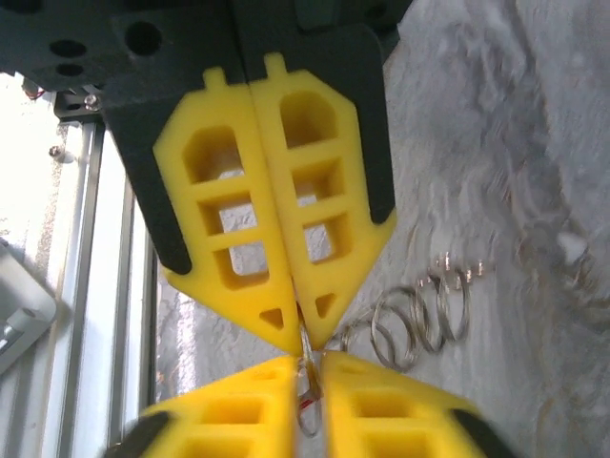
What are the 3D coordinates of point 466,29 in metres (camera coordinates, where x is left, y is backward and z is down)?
(-0.148, -0.339, -0.184)

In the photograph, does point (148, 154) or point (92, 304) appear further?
point (92, 304)

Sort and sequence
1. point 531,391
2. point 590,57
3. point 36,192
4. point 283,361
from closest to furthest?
1. point 283,361
2. point 531,391
3. point 36,192
4. point 590,57

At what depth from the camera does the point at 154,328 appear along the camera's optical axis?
0.246m

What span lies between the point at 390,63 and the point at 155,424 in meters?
0.334

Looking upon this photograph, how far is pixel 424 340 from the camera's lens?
23.9 centimetres

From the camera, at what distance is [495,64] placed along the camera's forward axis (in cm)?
32.3

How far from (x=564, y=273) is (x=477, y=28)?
0.233 metres

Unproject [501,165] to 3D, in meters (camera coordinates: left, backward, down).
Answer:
(-0.151, -0.285, -0.049)

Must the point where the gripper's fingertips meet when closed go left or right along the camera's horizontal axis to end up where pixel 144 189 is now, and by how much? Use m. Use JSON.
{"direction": "left", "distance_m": 0.031}

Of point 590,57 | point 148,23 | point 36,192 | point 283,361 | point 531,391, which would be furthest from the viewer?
point 590,57

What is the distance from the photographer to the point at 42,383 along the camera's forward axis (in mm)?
235

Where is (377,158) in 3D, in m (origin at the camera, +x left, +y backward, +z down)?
(-0.015, -0.077, -0.015)

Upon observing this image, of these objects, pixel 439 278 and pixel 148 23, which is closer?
pixel 148 23

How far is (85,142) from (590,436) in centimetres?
40.6

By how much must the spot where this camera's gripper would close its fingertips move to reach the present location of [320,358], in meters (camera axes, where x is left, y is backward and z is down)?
(-0.002, 0.007, -0.006)

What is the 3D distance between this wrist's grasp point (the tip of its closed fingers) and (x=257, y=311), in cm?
2.4

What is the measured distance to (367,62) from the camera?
0.230 feet

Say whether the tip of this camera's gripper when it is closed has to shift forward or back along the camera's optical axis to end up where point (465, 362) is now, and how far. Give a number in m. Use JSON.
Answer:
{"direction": "forward", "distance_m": 0.140}

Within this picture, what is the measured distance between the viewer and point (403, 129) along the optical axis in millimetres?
300

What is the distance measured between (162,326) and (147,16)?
220mm

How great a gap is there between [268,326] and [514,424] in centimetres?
21.1

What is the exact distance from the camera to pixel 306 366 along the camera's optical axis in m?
0.086

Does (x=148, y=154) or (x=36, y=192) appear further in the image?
(x=36, y=192)

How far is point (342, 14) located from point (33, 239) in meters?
0.294

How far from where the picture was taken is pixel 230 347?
0.240 metres

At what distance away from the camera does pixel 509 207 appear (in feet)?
0.891
